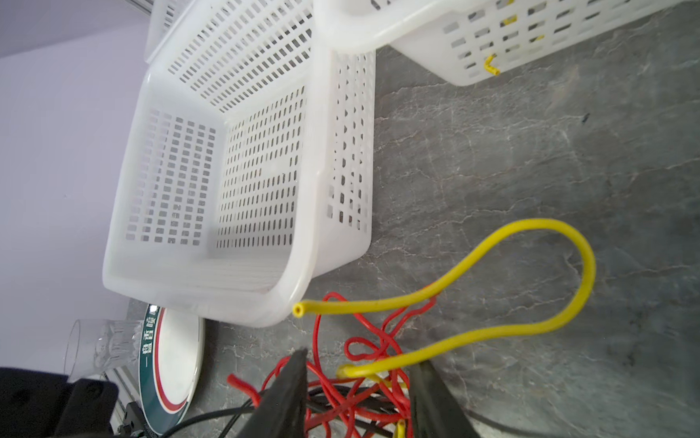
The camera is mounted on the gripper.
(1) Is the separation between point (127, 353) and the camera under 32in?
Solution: yep
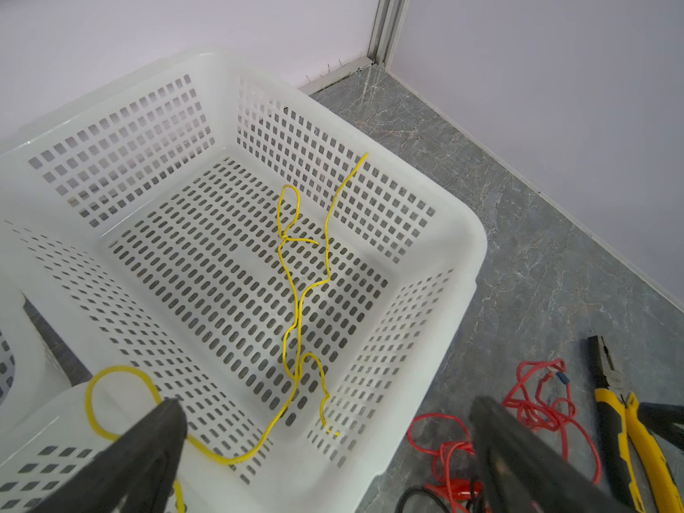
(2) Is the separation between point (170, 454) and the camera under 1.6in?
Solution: nope
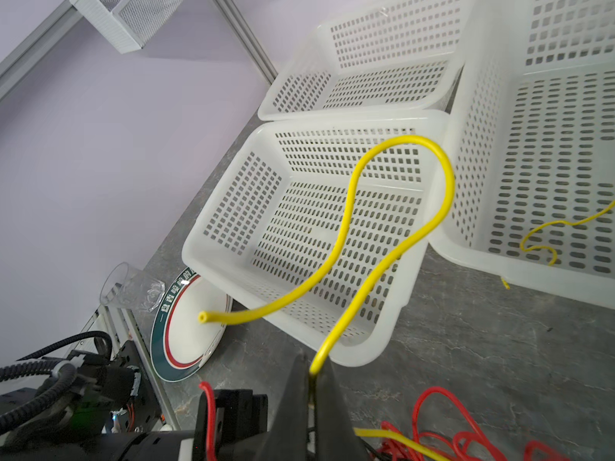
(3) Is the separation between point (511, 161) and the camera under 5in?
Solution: nope
